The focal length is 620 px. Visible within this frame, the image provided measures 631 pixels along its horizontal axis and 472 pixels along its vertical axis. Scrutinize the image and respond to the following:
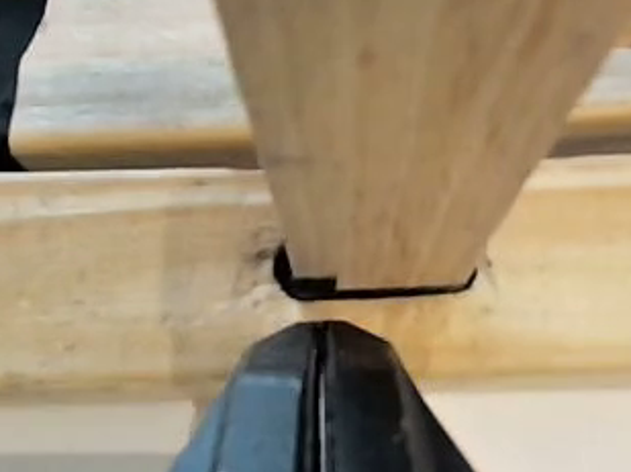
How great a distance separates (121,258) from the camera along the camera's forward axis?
0.10 meters

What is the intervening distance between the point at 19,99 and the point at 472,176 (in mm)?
86

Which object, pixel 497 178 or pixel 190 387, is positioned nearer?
pixel 497 178

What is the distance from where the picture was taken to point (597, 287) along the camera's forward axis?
9.4cm

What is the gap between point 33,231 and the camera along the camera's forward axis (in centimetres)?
10.2

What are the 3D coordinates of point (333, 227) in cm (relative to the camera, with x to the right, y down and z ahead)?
(0.2, -0.1, 7.7)

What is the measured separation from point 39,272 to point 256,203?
1.38 inches

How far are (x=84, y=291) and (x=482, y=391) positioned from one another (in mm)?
64

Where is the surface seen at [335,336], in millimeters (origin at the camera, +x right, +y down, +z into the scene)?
(3, 14, 87)

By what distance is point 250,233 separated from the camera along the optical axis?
0.10 metres

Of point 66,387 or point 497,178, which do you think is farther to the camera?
point 66,387

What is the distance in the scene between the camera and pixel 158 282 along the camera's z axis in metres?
0.10

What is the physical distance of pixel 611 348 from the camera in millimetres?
91

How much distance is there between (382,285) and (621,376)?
0.130ft

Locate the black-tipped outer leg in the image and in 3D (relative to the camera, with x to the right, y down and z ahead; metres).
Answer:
[9,289], at (-0.047, 0.008, 0.098)

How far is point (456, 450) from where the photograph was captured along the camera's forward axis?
0.07 meters

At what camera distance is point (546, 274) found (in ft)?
0.31
